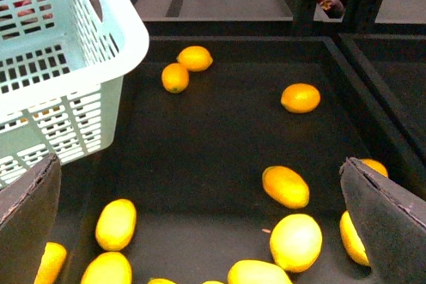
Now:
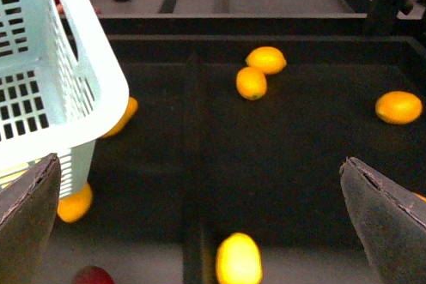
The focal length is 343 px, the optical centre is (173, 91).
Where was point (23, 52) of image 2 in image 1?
[50, 28]
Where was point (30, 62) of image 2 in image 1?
[56, 37]
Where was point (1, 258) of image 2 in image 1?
on the gripper
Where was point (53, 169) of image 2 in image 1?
on the gripper
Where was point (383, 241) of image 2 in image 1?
on the gripper
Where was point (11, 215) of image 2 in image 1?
on the gripper
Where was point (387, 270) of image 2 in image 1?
on the gripper
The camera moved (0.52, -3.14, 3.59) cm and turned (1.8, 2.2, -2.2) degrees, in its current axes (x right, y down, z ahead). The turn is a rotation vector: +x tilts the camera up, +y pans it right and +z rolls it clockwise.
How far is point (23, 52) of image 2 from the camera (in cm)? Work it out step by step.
Match in image 1: (50, 28)
Lens distortion: small
With the camera's turn undone = (50, 28) rotated by (-1.8, -2.2, 2.2) degrees = (38, 33)
Disparity in y = 33 - 52 = -19 px
Pixels from centre = 33 - 91 = -58 px
Depth = (focal length · move down - pixels from centre · move ahead) / disparity = (343 · (-3.14) - (-58) · 3.59) / (-19) = (-1077.02 - (-208.22)) / (-19) = -868.8 / (-19) = 45.7 cm
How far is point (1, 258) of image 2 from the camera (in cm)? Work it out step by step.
Match in image 1: it moves with the camera, so can't triangulate
Depth ≈ 7.1 cm
